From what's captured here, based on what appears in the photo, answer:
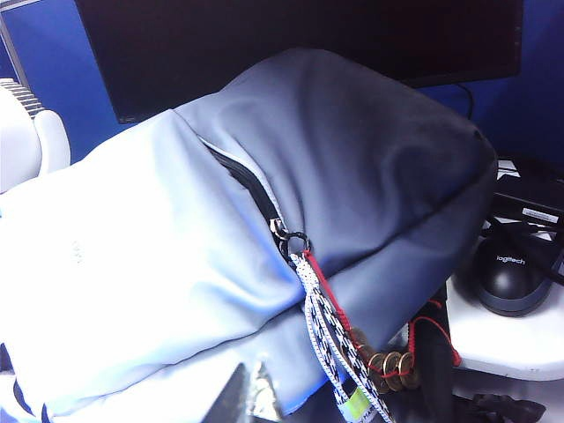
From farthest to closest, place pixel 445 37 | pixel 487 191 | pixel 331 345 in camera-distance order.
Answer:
pixel 445 37
pixel 487 191
pixel 331 345

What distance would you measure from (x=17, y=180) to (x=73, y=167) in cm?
42.4

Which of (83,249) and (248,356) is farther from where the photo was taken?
(83,249)

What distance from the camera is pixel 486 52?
48.6cm

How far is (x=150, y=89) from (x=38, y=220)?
37.0cm

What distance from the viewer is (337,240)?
0.296 meters

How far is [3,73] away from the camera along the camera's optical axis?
102.1cm

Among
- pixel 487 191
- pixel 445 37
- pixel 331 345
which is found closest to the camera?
pixel 331 345

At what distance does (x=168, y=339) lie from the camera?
0.278 m

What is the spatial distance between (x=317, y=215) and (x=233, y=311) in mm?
94

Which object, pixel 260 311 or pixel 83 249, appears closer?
pixel 260 311

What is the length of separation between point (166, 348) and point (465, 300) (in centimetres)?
23.4

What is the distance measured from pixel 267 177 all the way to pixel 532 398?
0.255 m

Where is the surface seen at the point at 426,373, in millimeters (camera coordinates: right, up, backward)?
(94, -110, -272)

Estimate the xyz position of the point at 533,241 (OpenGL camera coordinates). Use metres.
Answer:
(0.207, -0.026, -0.339)

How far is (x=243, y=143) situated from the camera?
13.69 inches

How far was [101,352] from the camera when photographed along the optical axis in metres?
0.279

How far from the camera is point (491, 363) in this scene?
28.0 cm

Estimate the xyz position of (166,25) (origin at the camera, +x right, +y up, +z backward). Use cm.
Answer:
(-18.1, 27.6, -60.5)

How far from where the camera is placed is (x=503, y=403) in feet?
0.875

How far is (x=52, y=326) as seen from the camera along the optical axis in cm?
30.1

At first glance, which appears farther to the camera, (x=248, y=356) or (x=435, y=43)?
(x=435, y=43)

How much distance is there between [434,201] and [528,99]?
43.9 centimetres
